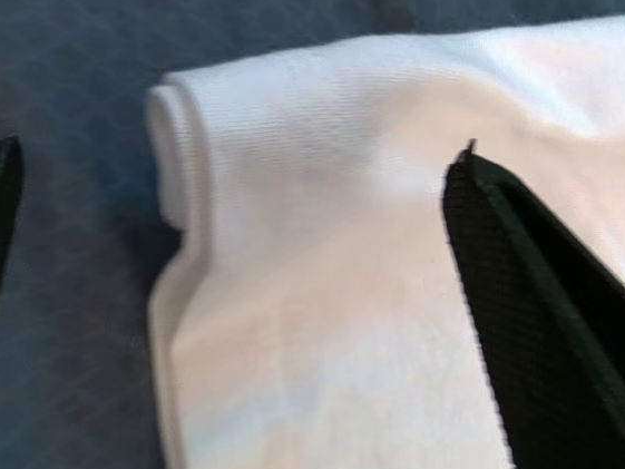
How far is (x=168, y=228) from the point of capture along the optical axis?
0.149m

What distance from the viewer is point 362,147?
5.93 inches

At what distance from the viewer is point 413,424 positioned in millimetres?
174

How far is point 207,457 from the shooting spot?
5.97 inches

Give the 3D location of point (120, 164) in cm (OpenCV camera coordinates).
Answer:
(-3.9, -1.4, 14.1)

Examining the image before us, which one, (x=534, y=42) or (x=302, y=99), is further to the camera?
(x=534, y=42)

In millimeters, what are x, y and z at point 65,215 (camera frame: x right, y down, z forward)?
(-49, -4, 136)

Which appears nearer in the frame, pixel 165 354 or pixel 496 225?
pixel 496 225

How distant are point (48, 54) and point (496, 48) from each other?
9.9 centimetres

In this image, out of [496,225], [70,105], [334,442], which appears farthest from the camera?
[334,442]

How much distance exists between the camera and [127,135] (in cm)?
14.2

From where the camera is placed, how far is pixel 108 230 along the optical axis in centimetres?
14.1

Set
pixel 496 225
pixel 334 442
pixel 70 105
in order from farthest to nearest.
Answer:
pixel 334 442
pixel 70 105
pixel 496 225

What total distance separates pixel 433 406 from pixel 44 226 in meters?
0.098

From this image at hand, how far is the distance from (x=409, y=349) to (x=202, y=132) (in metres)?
0.073

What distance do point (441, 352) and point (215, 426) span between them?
0.056 meters

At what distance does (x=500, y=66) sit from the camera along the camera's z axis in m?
0.171

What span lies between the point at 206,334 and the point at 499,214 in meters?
0.069

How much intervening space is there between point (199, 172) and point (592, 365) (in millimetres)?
73

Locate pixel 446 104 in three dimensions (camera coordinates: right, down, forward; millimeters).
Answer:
(28, -28, 162)

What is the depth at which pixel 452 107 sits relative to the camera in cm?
16.3

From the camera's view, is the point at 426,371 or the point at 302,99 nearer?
the point at 302,99

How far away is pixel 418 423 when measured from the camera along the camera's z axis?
0.175m
